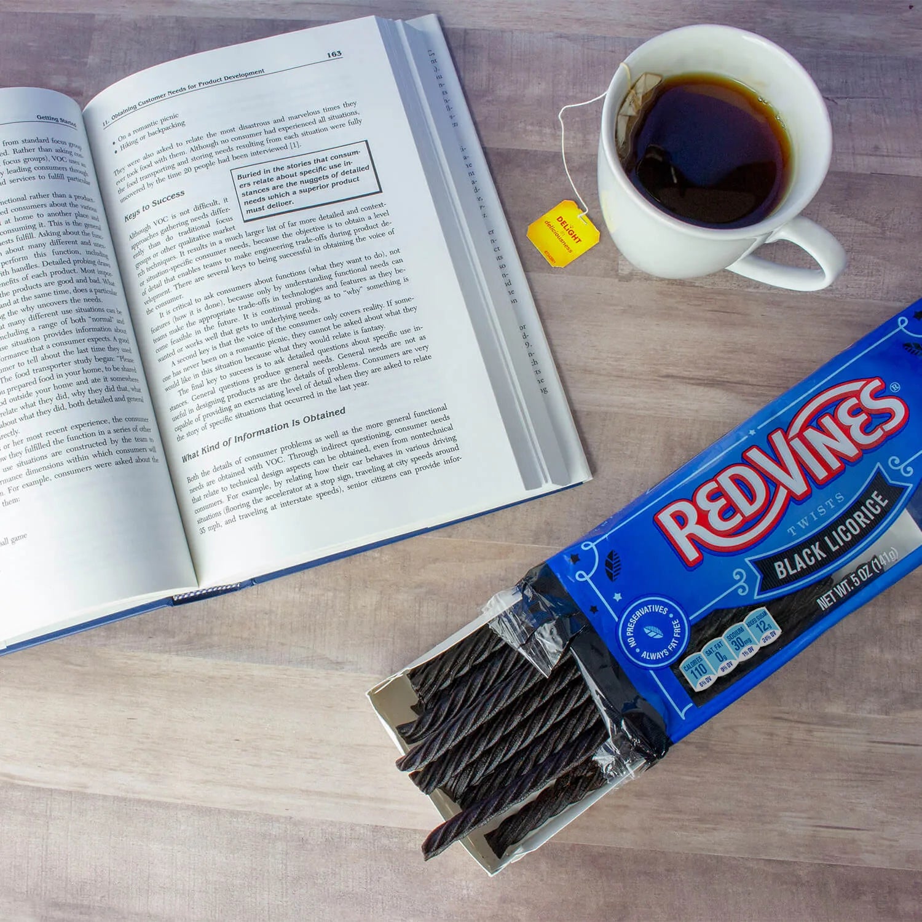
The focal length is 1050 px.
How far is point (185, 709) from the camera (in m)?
0.486
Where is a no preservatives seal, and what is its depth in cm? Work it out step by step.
Position in the image: (653, 632)
Edge pixels: (646, 667), (661, 595)
Apparent size = √((661 − 646)² + (667 − 595)²) = 74 px
Physical size ≈ 3.0 cm
Distance = focal length × physical size / apparent size = 1050 × 3.0 / 74 = 42.6 cm
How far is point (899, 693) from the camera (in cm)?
47.8
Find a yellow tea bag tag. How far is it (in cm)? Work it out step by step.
Position in the image: (563, 233)
Edge pixels: (532, 243), (594, 224)
Apparent size = √((594 − 532)² + (243 − 224)²) = 65 px
Physical size ≈ 3.0 cm
Distance = focal length × physical size / apparent size = 1050 × 3.0 / 65 = 48.5 cm
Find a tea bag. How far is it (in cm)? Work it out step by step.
Position in the image: (634, 109)
Edge pixels: (618, 155), (649, 73)
Apparent size = √((649 − 618)² + (155 − 73)²) = 88 px
Physical size ≈ 3.7 cm
Distance = focal length × physical size / apparent size = 1050 × 3.7 / 88 = 44.1 cm
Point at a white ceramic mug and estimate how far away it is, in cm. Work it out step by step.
Position in the image: (724, 244)
Edge pixels: (705, 25), (739, 274)
Apparent size = √((739 − 705)² + (274 − 25)²) = 251 px
Physical size ≈ 10.2 cm
Distance = focal length × physical size / apparent size = 1050 × 10.2 / 251 = 42.7 cm
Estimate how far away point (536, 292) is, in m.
0.493
